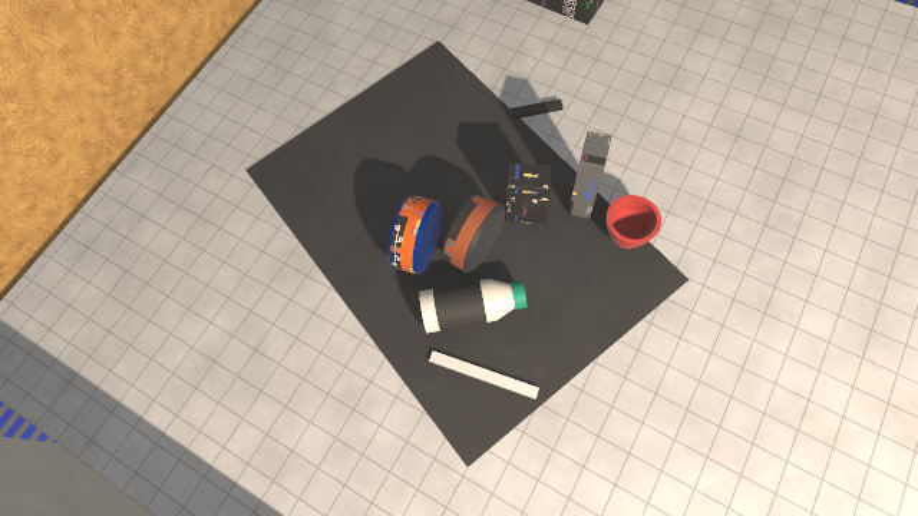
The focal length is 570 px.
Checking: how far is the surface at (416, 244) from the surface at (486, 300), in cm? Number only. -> 10
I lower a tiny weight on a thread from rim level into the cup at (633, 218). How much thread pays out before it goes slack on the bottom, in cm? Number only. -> 3
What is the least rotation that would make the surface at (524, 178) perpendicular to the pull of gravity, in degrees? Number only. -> 0
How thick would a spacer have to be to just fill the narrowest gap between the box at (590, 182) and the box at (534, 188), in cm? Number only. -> 3
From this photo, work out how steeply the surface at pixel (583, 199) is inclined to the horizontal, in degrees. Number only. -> 90
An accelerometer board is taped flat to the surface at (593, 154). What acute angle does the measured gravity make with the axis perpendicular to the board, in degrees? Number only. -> 0
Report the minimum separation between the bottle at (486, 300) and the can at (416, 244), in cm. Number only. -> 2
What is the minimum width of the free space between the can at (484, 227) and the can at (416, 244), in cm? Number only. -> 2
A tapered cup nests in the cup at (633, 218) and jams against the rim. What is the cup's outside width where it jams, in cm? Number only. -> 5
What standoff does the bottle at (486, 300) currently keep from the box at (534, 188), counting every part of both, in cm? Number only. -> 8
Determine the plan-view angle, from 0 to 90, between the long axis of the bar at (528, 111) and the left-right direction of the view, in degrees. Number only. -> 9
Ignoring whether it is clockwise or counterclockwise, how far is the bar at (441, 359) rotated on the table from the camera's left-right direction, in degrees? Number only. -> 20
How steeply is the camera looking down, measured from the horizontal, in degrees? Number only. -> 67
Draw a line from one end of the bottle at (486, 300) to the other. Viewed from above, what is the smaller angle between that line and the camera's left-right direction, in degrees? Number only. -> 9
